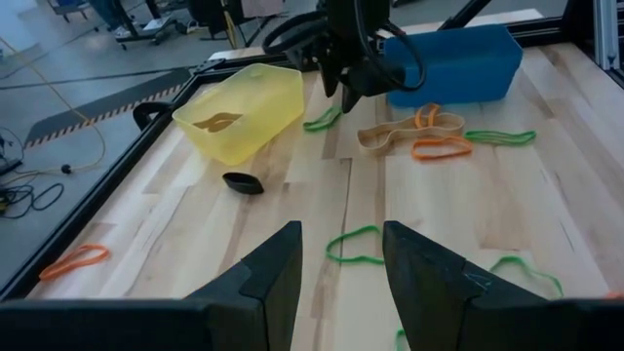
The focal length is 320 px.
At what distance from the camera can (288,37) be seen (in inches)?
14.21

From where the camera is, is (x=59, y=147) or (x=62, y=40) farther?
(x=62, y=40)

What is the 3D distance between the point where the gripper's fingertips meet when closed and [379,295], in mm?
203

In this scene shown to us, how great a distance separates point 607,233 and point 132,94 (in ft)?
11.76

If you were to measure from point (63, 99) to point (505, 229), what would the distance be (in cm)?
418.9

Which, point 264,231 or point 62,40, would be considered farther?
point 62,40

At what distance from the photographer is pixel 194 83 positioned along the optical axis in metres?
0.69

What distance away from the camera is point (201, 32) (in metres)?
4.15

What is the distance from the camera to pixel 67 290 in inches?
14.10

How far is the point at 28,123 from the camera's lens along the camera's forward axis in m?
3.01

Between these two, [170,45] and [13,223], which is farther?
[170,45]

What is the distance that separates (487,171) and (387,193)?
0.12m

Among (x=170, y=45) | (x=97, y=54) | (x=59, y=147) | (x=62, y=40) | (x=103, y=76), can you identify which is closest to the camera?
(x=59, y=147)

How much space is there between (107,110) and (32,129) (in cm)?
72.7

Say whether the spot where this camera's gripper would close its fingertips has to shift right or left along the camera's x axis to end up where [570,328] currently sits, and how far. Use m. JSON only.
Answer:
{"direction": "right", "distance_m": 0.020}

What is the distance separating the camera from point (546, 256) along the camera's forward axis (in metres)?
0.28

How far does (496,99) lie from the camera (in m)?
0.46

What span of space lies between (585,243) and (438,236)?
126 mm

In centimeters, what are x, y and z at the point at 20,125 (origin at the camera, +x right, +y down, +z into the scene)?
(-282.3, -51.3, 300.2)

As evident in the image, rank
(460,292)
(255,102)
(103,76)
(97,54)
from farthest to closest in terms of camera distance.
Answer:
(97,54)
(103,76)
(255,102)
(460,292)

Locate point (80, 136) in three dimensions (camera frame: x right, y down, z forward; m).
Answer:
(-1.965, -0.349, 2.619)

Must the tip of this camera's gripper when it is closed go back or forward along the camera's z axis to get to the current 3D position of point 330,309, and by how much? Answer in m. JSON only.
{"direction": "forward", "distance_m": 0.176}

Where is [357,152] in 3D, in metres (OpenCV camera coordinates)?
(0.059, -0.036, 0.438)

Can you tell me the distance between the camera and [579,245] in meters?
0.28

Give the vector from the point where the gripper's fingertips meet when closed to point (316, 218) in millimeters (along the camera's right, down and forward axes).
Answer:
(-8, 27, 256)

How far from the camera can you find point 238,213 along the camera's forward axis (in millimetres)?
397

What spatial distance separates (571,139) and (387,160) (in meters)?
0.22
